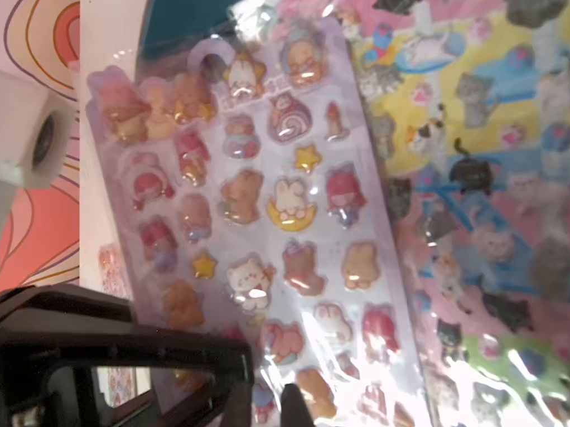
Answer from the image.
the 3d offset from hand to the pink cat sheet seen at (500, 145) in hand frame
Tell me briefly.
Approximately 58 millimeters right, 55 millimeters up and 26 millimeters forward.
Looking at this frame, how far are the fingertips from the lavender sheet seen at (266, 215)? Tell me briefly.
Estimated at 55 millimeters.
